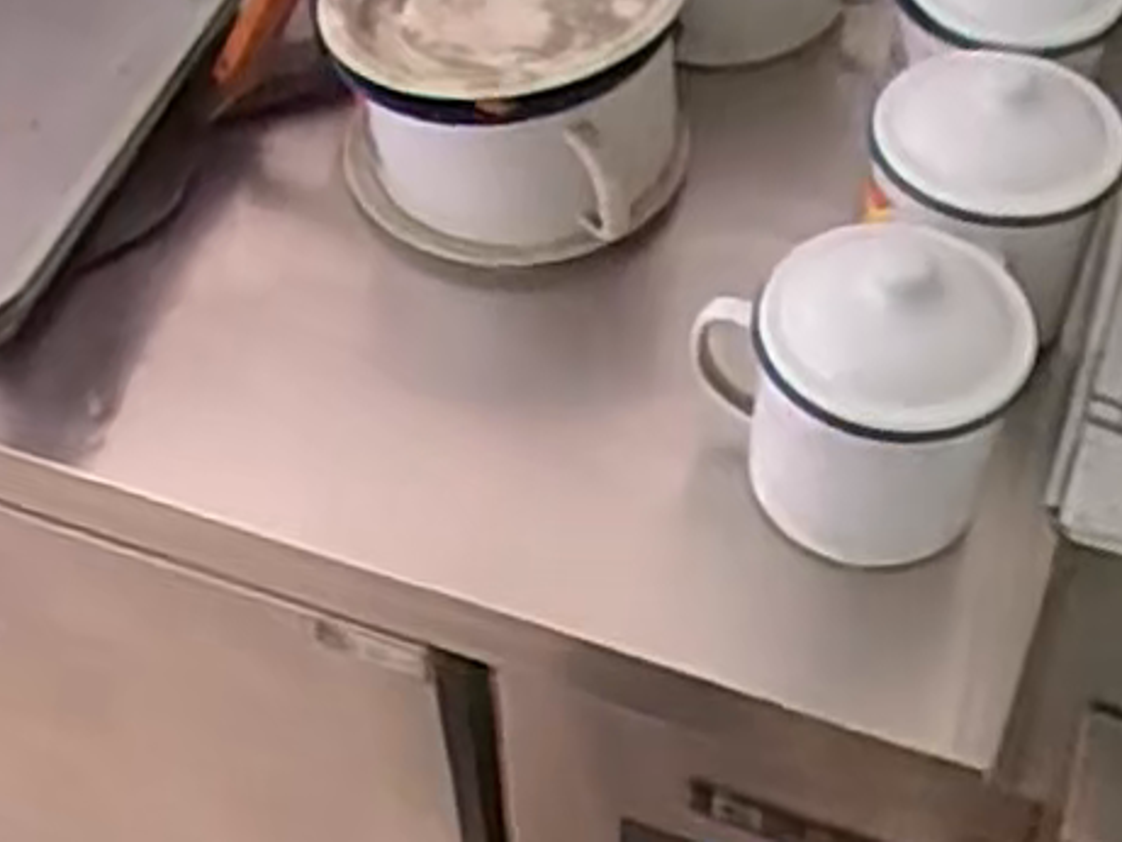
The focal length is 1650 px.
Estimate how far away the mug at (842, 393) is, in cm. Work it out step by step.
Edge pixels: (689, 354), (1039, 354)
Physical span ≈ 14.3 cm
Span in pixels = 1039 - 689 = 350 px
Distance = focal length × physical span / span in pixels = 1650 × 14.3 / 350 = 67.4 cm
